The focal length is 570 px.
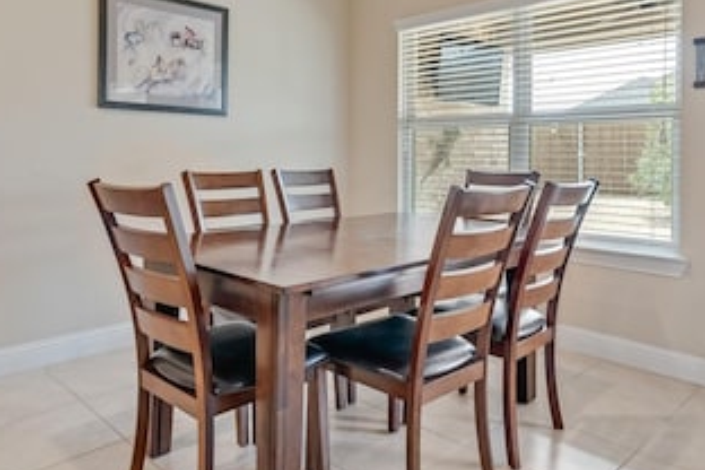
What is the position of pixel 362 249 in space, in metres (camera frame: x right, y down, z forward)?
(0.03, 0.03, 1.95)

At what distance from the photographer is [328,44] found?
4.01m

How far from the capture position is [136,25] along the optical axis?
2.93m

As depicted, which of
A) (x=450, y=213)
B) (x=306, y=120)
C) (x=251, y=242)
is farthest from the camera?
(x=306, y=120)

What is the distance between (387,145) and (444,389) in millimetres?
2478

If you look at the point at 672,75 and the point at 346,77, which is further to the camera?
the point at 346,77

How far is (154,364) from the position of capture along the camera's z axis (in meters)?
1.77

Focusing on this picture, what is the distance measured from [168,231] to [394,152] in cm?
273

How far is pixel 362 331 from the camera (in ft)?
6.59

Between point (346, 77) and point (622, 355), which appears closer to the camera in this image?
point (622, 355)

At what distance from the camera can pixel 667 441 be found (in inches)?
90.1

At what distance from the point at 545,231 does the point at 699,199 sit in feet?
4.03

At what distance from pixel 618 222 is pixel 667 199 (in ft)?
0.86

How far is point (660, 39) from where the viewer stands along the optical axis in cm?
278

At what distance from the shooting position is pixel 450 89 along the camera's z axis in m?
3.67

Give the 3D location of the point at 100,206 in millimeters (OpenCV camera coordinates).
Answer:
(-736, -92, 1650)

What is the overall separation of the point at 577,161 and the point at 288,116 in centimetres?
182

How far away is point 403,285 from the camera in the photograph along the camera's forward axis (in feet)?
5.82

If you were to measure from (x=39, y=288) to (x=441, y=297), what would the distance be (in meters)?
2.14

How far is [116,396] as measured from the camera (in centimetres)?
256

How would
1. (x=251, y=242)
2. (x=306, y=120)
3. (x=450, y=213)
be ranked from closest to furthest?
1. (x=450, y=213)
2. (x=251, y=242)
3. (x=306, y=120)

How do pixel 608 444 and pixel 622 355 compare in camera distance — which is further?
pixel 622 355

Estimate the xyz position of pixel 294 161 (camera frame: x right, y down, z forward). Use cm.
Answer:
(-40, -52, 388)
